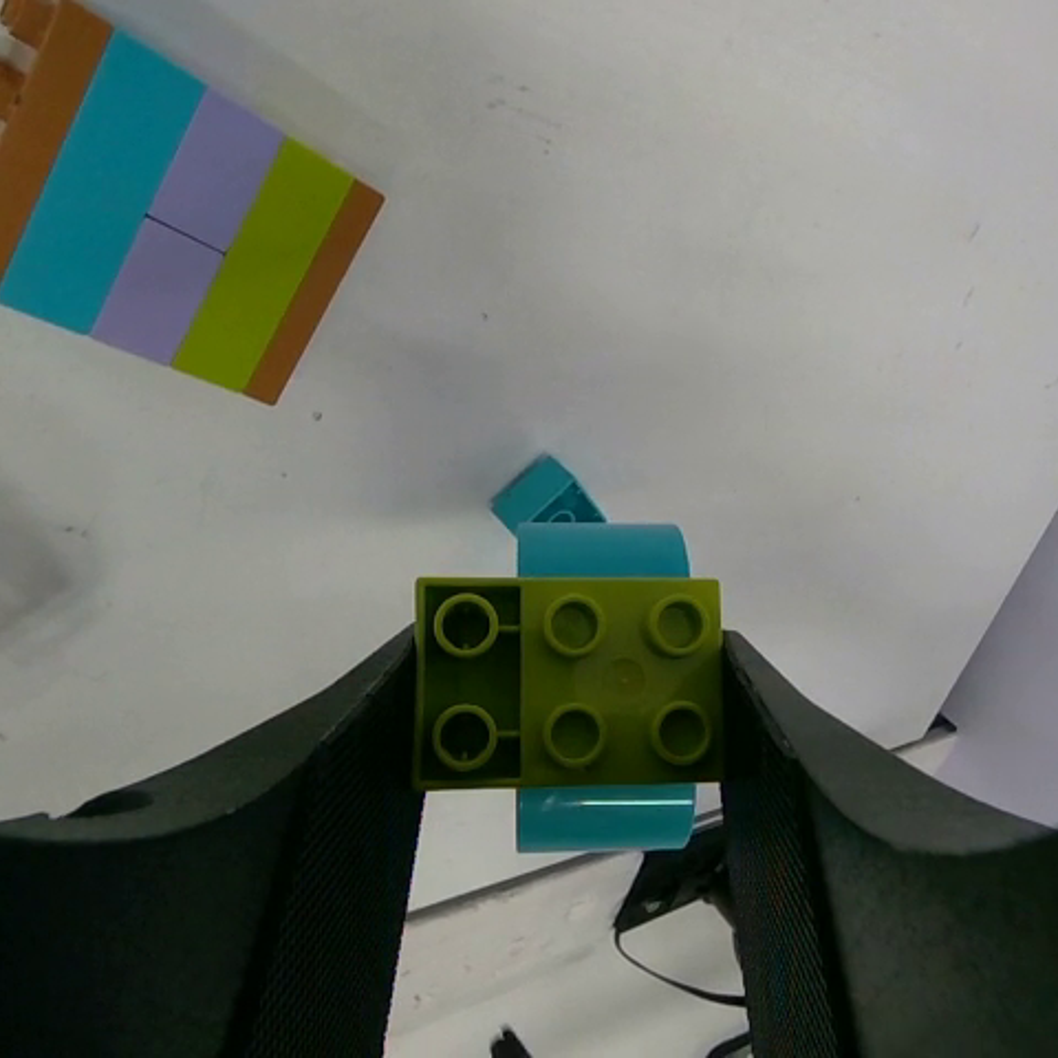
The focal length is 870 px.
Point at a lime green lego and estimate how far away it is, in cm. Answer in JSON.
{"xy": [552, 682], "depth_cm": 13.0}
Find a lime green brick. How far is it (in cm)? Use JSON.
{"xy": [292, 214], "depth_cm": 21.0}
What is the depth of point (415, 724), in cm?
12.4
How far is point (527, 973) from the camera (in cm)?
57.1
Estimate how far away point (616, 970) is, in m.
0.66
